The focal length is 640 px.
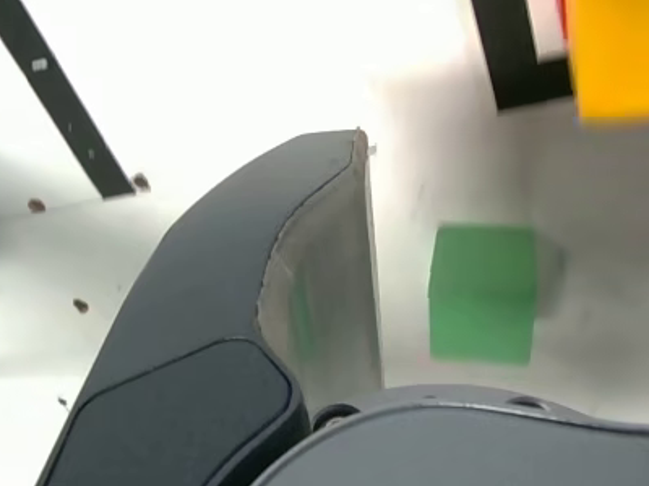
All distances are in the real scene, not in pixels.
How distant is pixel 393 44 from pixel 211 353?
177 millimetres

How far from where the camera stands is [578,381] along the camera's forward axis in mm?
308

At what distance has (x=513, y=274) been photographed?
24.2 centimetres

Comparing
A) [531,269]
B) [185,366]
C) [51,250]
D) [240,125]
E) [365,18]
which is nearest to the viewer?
[185,366]

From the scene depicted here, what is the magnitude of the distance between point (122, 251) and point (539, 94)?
216mm

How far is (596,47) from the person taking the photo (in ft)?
0.43

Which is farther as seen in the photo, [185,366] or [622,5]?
[622,5]

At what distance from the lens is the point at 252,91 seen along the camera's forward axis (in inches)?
9.90

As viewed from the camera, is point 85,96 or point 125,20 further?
point 85,96

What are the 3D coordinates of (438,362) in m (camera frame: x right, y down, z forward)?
(0.058, 0.060, 0.324)

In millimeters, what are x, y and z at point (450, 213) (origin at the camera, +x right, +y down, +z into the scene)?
(53, -13, 265)

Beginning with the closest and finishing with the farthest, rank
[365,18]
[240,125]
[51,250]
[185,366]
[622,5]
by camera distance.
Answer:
[185,366], [622,5], [365,18], [240,125], [51,250]

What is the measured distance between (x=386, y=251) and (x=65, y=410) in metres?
0.27

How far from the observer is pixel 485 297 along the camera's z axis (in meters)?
0.24

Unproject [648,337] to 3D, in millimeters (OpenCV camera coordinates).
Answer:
(146, 43, 281)

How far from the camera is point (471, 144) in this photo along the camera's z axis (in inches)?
9.57

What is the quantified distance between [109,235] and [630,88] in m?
0.26

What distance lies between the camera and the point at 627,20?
0.412 feet

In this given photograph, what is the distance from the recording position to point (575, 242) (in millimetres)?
259

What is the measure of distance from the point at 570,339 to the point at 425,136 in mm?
124

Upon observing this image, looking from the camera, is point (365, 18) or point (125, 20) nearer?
point (365, 18)

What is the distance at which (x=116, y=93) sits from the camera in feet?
0.88

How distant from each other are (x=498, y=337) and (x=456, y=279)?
0.091 ft
